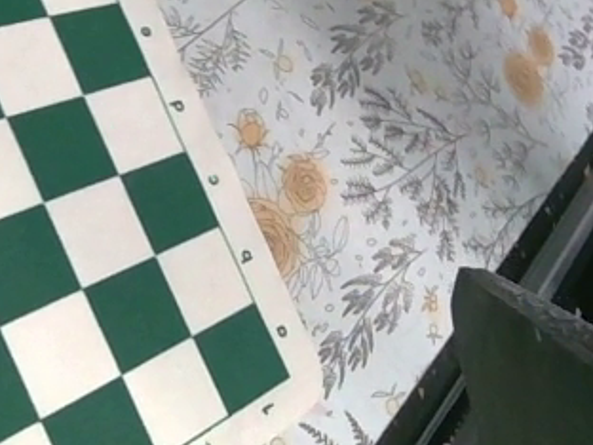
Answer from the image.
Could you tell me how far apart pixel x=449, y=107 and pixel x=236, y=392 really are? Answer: Approximately 234 mm
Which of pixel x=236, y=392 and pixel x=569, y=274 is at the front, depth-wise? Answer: Pixel x=236, y=392
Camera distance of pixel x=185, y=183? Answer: Approximately 359 mm
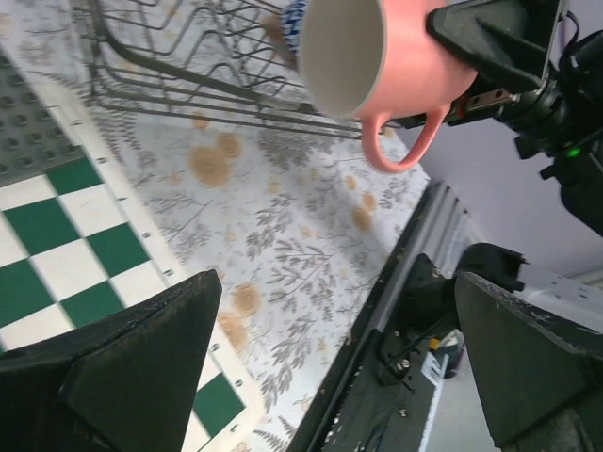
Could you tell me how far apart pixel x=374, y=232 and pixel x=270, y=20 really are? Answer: Approximately 342 mm
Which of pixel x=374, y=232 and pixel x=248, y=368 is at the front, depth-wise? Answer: Pixel x=248, y=368
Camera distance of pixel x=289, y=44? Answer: Approximately 567 mm
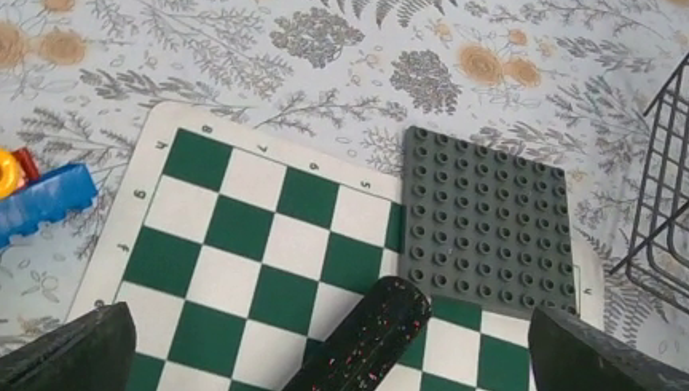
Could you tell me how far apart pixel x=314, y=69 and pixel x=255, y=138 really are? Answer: Approximately 81 mm
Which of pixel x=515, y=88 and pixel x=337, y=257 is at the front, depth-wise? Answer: Pixel x=337, y=257
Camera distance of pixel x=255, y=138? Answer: Approximately 456 mm
